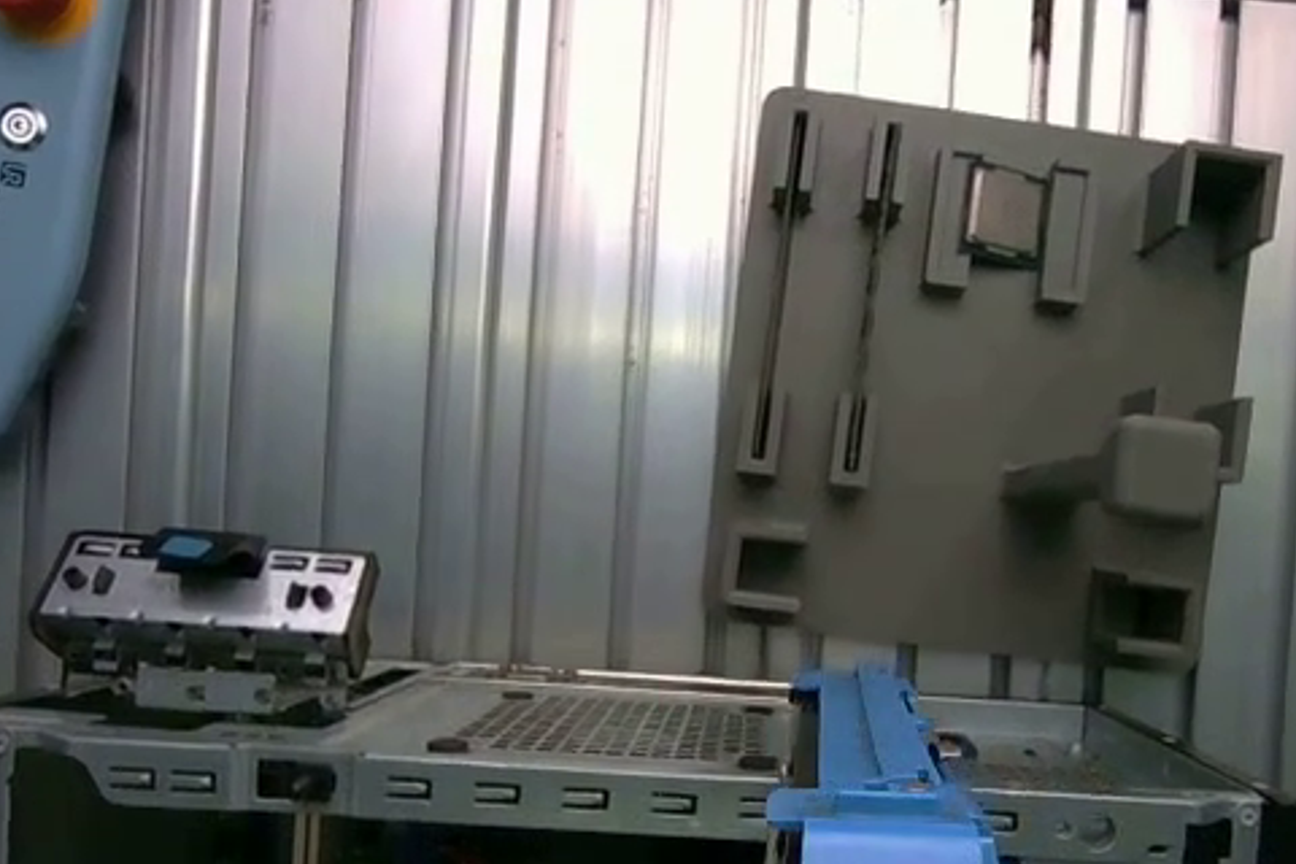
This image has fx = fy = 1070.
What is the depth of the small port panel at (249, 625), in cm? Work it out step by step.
True size ≈ 9.1 cm
Edges: (37, 604), (367, 637)
Size in pixels = sqrt((367 - 37)^2 + (637 - 604)^2) = 332 px
Depth = focal length * true size / size in pixels = 1070 * 9.1 / 332 = 29.3 cm
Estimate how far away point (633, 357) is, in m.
0.435
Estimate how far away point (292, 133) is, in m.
0.427
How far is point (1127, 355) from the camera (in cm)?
43.6
